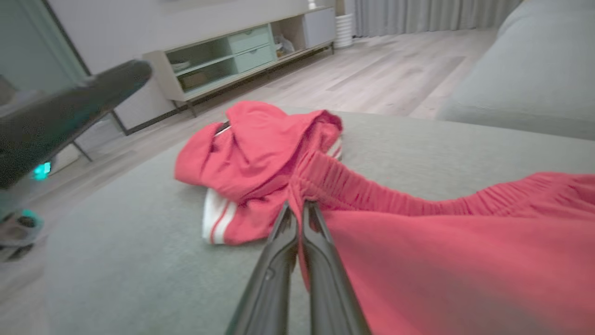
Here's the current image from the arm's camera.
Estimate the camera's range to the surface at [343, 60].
238.4 centimeters
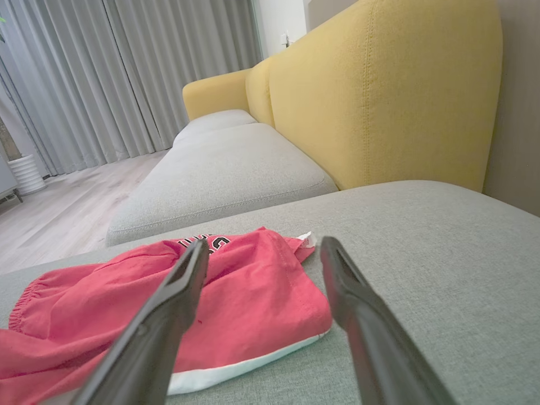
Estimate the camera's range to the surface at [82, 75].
310.7 centimeters
